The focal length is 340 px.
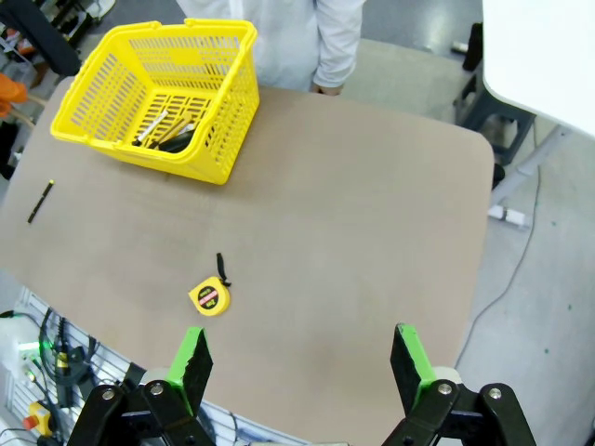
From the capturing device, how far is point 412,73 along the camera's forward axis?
65.58 inches

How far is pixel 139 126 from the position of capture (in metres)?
0.664

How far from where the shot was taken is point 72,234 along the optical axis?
64.0 centimetres

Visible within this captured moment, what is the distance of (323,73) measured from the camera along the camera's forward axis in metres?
0.757

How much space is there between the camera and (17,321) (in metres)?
0.713

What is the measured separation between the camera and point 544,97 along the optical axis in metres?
0.557

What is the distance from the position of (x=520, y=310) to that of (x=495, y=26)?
3.880ft

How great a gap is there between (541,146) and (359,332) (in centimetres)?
78.7

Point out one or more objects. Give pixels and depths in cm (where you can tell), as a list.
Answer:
- black cap (137, 142)
- slim yellow-and-black utility knife (171, 130): 64.0 cm

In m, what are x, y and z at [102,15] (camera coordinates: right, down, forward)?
(-1.688, -1.881, 2.137)

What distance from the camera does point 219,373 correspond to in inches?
20.52

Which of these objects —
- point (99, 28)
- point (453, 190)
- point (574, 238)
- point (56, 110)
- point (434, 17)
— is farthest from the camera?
point (99, 28)

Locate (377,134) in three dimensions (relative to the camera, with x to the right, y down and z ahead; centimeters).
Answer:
(14.4, -17.6, 57.8)

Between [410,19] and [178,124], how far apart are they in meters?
1.857

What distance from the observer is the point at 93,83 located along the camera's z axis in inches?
20.96

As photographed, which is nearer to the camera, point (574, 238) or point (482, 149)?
point (482, 149)

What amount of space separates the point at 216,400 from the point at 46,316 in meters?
0.615

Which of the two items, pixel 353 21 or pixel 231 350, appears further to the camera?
pixel 353 21
